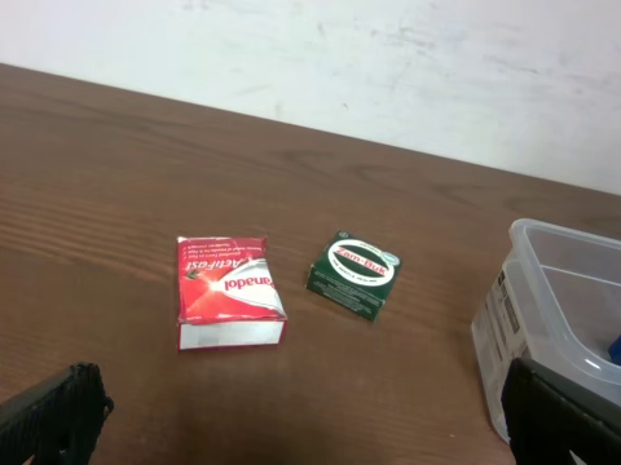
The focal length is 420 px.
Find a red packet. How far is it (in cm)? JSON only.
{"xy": [232, 314], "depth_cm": 26.7}
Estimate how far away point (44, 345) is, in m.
0.262
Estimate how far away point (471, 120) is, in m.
0.571
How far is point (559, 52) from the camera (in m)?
0.510
